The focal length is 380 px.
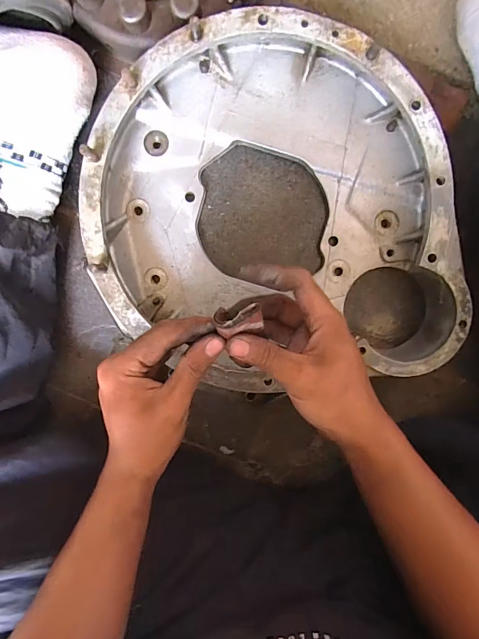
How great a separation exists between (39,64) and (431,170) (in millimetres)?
375

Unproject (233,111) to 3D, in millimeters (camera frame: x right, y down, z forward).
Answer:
(-7, -218, 399)

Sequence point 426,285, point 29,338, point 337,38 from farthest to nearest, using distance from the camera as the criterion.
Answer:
1. point 426,285
2. point 29,338
3. point 337,38

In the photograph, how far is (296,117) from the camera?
39.7 cm

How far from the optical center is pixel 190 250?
16.76 inches

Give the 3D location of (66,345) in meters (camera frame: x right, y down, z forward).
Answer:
(-0.204, 0.031, 0.450)

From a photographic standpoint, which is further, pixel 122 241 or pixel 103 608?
pixel 122 241

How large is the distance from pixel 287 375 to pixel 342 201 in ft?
0.763

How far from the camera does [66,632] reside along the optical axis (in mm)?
282

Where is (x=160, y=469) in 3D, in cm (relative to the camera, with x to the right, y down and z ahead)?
(-6.0, 11.3, 28.8)

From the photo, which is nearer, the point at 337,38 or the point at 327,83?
the point at 337,38

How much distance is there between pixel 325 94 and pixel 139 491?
1.348 feet

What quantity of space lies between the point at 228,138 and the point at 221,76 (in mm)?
59

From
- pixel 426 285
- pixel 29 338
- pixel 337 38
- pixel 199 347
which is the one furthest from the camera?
pixel 426 285

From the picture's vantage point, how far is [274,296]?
1.066 ft

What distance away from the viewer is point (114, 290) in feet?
1.220

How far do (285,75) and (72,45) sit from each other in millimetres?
208

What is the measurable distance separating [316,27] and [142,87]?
0.165m

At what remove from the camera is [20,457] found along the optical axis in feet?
1.169

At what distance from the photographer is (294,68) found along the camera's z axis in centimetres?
39.1

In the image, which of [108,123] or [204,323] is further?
[108,123]

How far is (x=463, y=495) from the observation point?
34.1cm

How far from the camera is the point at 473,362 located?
0.428 meters
